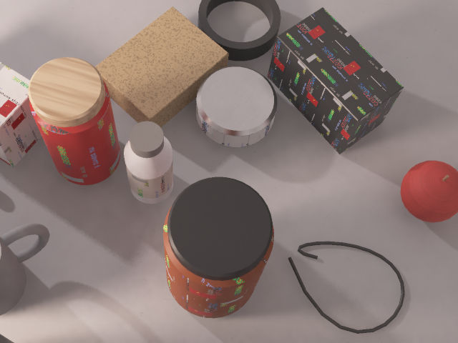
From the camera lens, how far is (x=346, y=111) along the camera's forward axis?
61.1 cm

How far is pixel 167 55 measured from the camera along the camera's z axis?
0.667 m

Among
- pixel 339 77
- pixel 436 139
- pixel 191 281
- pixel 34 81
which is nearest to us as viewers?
pixel 191 281

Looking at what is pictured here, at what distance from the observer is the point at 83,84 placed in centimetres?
52.8

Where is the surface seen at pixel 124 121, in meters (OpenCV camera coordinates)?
(-0.112, -0.053, 0.673)

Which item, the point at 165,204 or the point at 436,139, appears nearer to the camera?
the point at 165,204

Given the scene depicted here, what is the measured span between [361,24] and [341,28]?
4.37 inches

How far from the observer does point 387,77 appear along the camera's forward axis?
627 millimetres

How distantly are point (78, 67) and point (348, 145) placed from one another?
29.5cm

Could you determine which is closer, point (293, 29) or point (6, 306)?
point (6, 306)

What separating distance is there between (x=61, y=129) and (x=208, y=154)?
0.595ft

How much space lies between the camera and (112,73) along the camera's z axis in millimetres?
653

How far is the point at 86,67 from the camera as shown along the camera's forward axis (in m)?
0.535

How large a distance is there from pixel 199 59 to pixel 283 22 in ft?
0.435

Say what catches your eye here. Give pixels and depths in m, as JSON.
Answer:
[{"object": "box", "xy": [161, 68], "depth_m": 0.660}]

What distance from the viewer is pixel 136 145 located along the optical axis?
544 mm

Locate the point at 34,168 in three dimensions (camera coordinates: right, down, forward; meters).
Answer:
(-0.199, -0.003, 0.643)

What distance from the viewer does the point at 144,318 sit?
0.590 metres
